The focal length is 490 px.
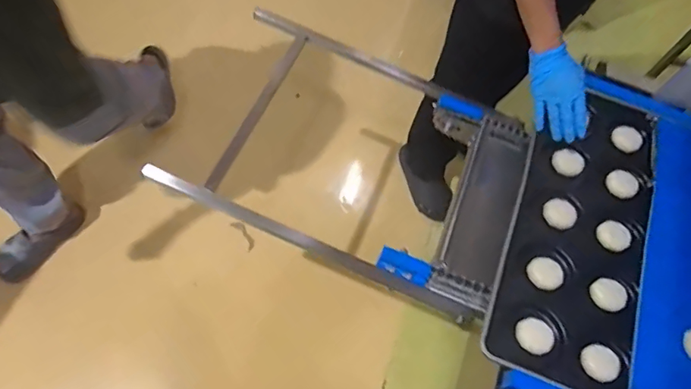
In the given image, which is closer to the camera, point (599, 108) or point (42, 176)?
point (599, 108)

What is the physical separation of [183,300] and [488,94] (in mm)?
1067

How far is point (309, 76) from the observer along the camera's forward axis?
1.723 meters

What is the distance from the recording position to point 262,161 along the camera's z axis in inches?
72.23

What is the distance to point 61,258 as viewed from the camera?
1457mm

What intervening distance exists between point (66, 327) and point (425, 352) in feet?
3.458

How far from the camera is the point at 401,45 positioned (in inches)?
83.82

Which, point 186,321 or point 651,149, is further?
point 186,321

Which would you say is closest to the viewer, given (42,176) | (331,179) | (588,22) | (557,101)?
(557,101)

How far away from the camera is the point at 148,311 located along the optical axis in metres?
1.479

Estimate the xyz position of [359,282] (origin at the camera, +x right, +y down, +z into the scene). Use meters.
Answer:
(0.042, 0.269, 1.492)

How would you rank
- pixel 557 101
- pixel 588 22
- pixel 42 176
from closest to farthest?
pixel 557 101
pixel 42 176
pixel 588 22

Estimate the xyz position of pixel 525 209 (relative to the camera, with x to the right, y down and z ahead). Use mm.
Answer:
(328, 28, 891)

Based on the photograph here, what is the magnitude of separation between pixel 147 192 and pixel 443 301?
1.076 metres

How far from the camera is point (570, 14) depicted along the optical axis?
1094 mm

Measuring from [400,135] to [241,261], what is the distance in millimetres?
677

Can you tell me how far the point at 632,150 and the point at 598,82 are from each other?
0.495 ft

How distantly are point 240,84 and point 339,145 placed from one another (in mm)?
443

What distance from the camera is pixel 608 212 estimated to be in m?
0.900

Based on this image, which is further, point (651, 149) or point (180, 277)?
point (180, 277)

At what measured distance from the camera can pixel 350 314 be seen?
1.473 meters

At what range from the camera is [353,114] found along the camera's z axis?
1.760 meters

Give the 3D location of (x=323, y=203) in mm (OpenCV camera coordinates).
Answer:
(-74, 30, 1630)
